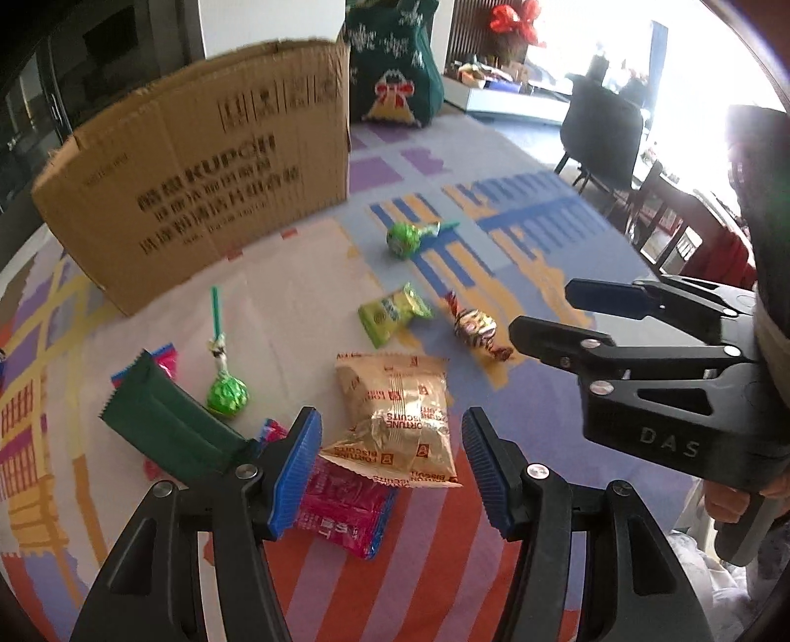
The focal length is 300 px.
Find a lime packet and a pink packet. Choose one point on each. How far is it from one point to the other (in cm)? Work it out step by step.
Lime packet: pixel (393, 316), depth ≈ 18.8 cm
Pink packet: pixel (346, 509), depth ≈ 13.0 cm
Gap across the image ≈ 9.9 cm
Depth gap = 18.8 - 13.0 = 5.8 cm
Total distance = sqrt(gap across the image^2 + depth gap^2) = sqrt(9.9^2 + 5.8^2) = 11.5 cm
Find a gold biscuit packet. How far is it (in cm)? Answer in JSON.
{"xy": [395, 410], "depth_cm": 13.3}
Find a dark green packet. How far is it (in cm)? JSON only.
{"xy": [163, 420], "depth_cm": 12.6}
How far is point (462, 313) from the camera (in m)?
0.189
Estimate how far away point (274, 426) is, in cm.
15.2
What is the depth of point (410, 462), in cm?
12.7
